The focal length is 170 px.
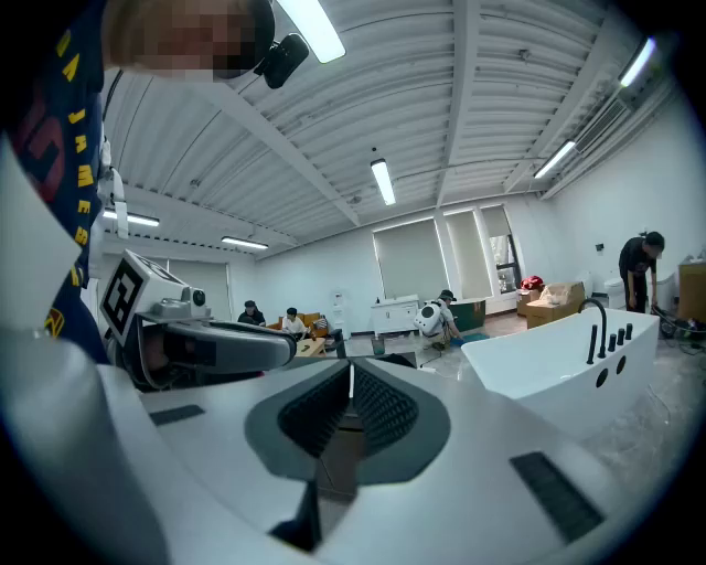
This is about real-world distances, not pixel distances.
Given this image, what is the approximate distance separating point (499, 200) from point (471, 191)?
3.135ft

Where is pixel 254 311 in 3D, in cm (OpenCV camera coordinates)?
(-221.7, 76.9, 332.0)

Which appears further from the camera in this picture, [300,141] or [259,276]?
[259,276]

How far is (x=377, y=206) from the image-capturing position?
3638mm

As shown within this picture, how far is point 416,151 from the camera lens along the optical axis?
2013mm

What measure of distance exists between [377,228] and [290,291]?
3.078 metres

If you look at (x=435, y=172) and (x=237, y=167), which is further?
(x=435, y=172)

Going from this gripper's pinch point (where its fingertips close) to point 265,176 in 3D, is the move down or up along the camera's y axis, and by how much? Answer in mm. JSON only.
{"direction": "up", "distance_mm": 1523}

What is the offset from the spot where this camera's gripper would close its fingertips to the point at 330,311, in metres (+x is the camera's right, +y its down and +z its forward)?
(-0.626, 0.878, 4.266)

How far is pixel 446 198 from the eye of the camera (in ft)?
11.035

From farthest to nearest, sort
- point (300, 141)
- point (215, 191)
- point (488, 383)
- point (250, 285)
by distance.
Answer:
point (250, 285) > point (215, 191) > point (300, 141) > point (488, 383)

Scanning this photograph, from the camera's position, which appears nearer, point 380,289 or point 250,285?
point 380,289

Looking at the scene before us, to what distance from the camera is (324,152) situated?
187.0cm

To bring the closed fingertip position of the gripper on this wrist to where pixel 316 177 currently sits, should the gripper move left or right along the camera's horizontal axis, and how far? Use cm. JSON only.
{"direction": "left", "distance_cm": 54.8}

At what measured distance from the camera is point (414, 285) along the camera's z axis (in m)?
3.898

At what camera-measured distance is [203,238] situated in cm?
320.6

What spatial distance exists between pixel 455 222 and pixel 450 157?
2.110 m

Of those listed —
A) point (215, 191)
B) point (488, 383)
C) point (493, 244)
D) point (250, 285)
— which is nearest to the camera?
point (488, 383)

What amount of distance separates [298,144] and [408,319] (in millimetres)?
3536

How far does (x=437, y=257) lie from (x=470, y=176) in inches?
77.23

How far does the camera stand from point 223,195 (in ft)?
6.895

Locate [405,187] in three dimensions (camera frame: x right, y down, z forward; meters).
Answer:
(1.020, -1.787, 2.961)

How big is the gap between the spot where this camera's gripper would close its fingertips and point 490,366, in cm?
112.8

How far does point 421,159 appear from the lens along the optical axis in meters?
2.186

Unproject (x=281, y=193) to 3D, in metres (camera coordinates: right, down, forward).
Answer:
(-1.227, -1.426, 2.517)

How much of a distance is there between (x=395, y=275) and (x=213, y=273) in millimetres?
5115

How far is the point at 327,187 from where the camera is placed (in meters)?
2.479
